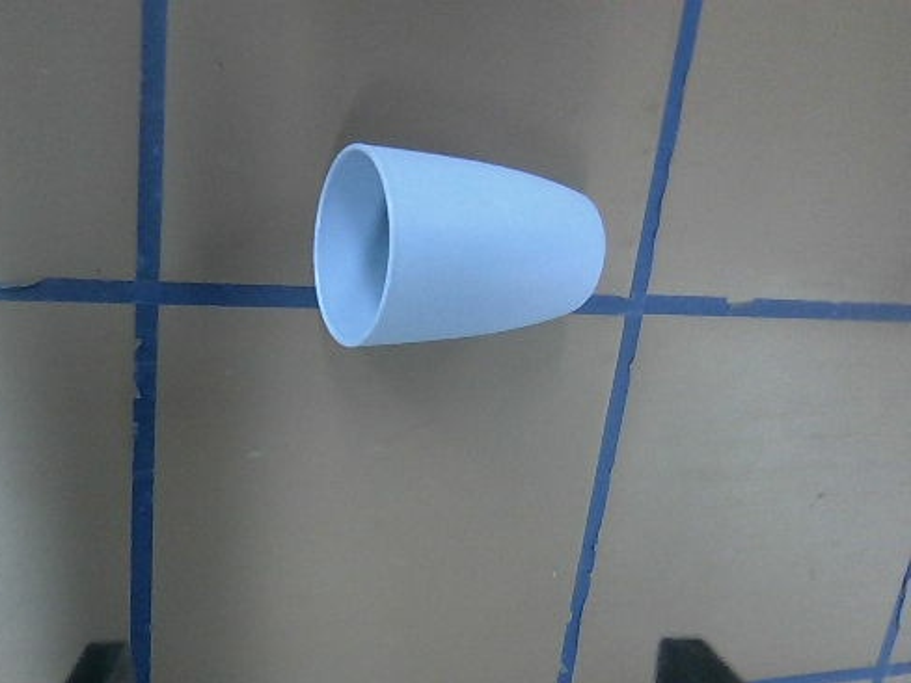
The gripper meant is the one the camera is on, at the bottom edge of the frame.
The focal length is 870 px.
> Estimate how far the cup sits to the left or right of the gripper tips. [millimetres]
Roughly 24 mm right for the cup.
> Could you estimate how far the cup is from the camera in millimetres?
About 323 mm from the camera.
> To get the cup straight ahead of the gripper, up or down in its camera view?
The answer is up.
